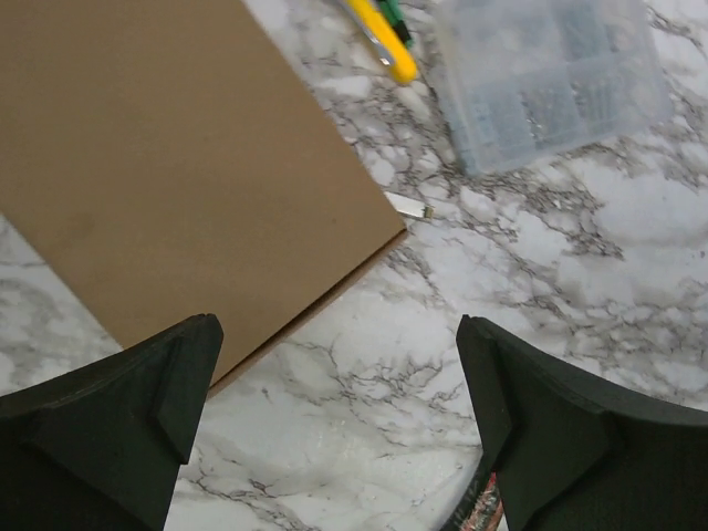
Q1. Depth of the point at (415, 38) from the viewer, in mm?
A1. I'd estimate 362 mm.

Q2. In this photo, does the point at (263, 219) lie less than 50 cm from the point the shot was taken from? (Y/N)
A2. Y

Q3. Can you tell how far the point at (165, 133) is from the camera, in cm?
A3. Somewhere near 25.0 cm.

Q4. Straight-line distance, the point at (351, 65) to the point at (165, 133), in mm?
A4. Best guess: 167 mm.

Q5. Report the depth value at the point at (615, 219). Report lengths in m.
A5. Looks like 0.415 m.

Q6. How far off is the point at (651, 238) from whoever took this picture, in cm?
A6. It's roughly 42.6 cm from the lens.

